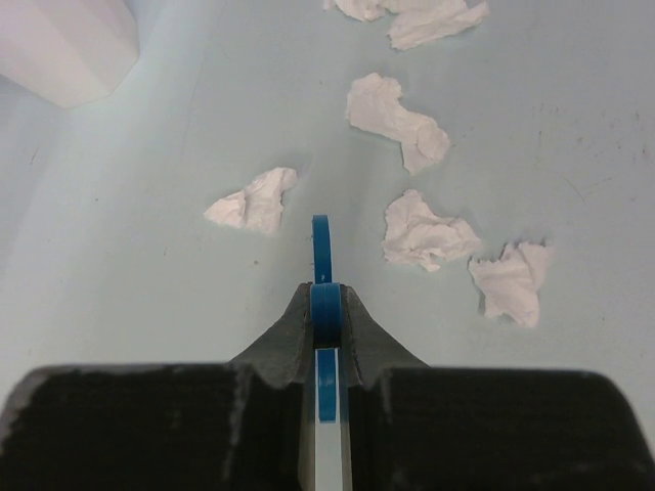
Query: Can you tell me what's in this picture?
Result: Several crumpled pieces of white paper or tissue lie on a pale surface, with a dark gripper and a narrow blue piece at the bottom and a white object in the top left corner.
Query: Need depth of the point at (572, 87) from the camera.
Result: 398 mm
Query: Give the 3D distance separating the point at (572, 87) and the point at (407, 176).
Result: 189 mm
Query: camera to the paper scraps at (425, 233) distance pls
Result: 380 mm
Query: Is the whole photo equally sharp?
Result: No, it's a little soft overall, and the dark gripper parts along the bottom look blurry.
